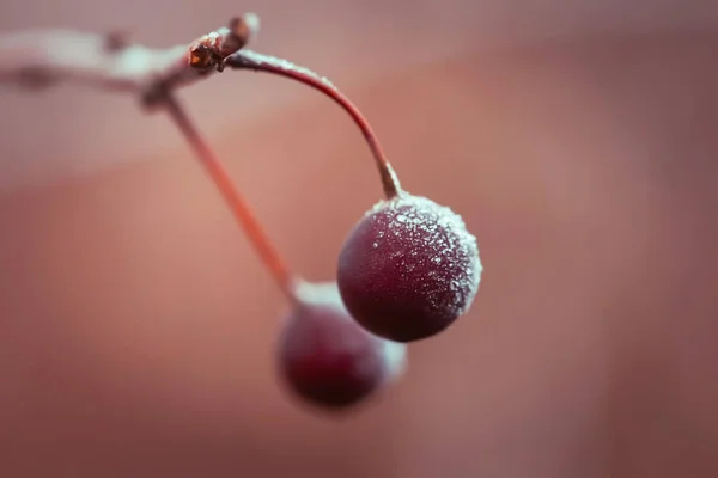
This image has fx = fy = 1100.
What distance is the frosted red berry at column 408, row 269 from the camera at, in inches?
2.8 in
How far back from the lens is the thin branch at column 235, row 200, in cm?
10.2 cm
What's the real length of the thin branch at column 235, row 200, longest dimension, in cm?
2.2 cm
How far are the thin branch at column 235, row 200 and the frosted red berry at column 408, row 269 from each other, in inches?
1.4 in
